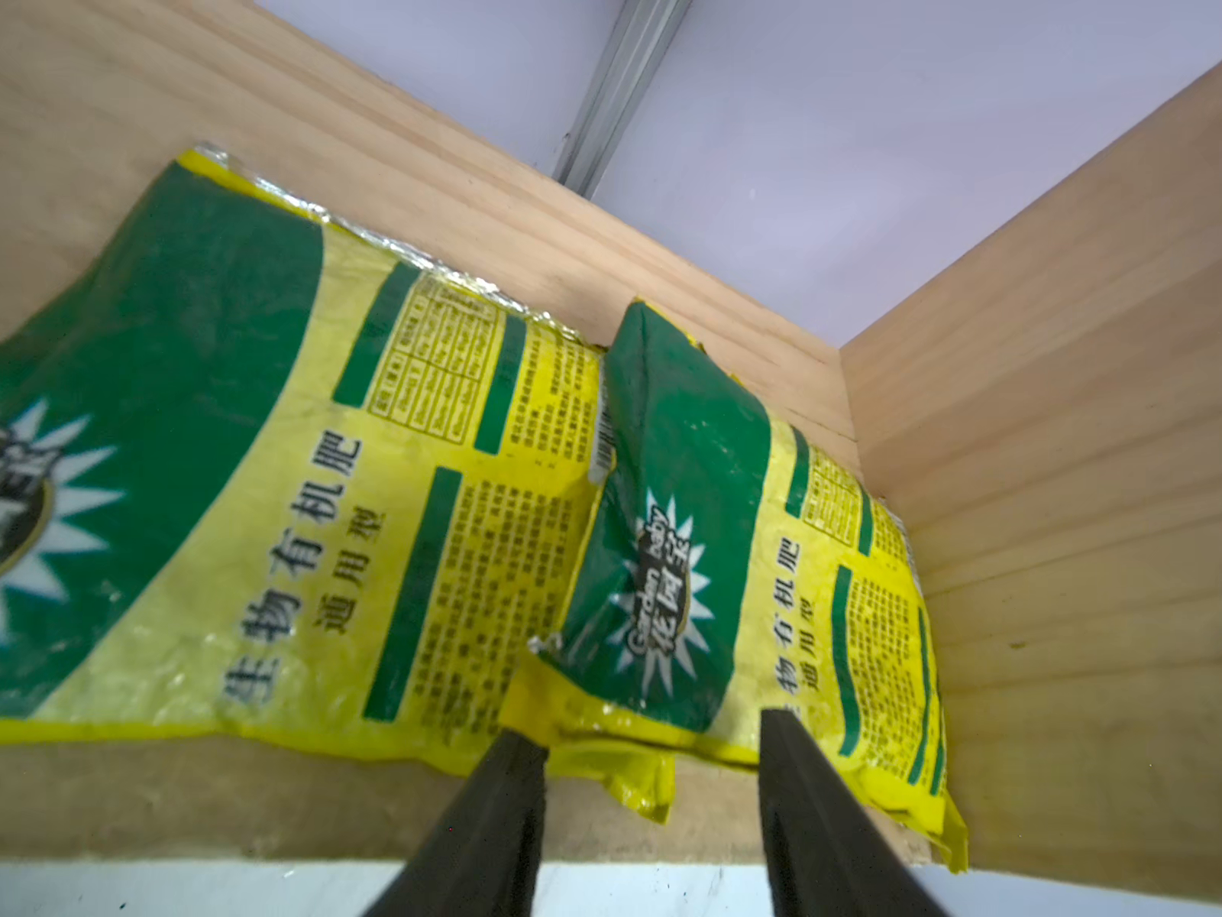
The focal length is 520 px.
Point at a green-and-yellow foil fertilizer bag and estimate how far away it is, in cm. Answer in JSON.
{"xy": [267, 469], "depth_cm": 8.9}
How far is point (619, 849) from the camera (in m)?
0.115
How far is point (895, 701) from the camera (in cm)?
13.4
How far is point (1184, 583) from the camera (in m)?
0.125
